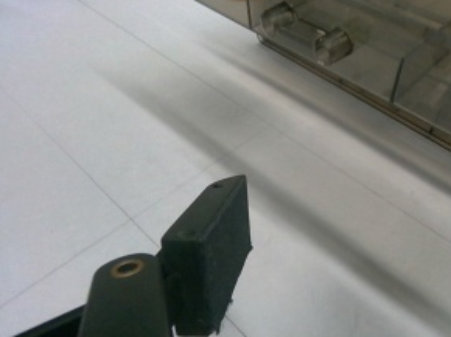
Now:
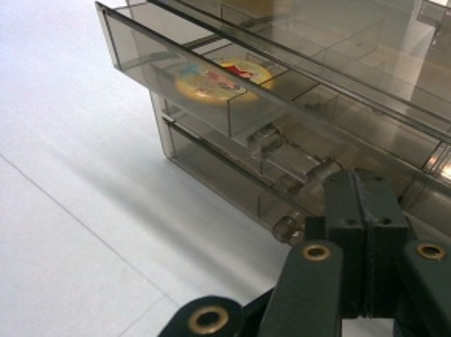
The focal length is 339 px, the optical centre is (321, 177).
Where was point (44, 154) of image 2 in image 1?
[165, 35]
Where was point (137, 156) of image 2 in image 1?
[236, 39]
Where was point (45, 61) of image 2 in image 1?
out of view
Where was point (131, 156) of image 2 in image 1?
[231, 39]
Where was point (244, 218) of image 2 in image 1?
[327, 84]
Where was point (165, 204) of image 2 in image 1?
[263, 71]
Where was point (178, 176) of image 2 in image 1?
[270, 54]
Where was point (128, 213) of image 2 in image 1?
[235, 75]
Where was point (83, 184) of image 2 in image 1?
[197, 55]
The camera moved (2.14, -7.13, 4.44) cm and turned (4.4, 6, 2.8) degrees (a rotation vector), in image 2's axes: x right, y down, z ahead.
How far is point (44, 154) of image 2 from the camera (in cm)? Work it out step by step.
Match in image 1: (165, 35)
Lens distortion: small
With the camera's turn undone = (165, 35) rotated by (-4.4, -6, -2.8) degrees = (118, 66)
Disparity in y = 66 − 154 = -88 px
Pixels from centre = 66 − 177 = -111 px
Depth = (focal length × move down − pixels from centre × move ahead) / disparity = (339 × (-7.13) − (-111) × 4.44) / (-88) = (-2417.07 − (-492.84)) / (-88) = -1924.23 / (-88) = 21.9 cm
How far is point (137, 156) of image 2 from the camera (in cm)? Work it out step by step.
Match in image 1: (236, 39)
Lens distortion: small
With the camera's turn undone = (236, 39) rotated by (-4.4, -6, -2.8) degrees = (194, 70)
Disparity in y = 70 − 156 = -86 px
Pixels from centre = 70 − 177 = -107 px
Depth = (focal length × move down − pixels from centre × move ahead) / disparity = (339 × (-7.13) − (-107) × 4.44) / (-86) = (-2417.07 − (-475.08)) / (-86) = -1941.99 / (-86) = 22.6 cm
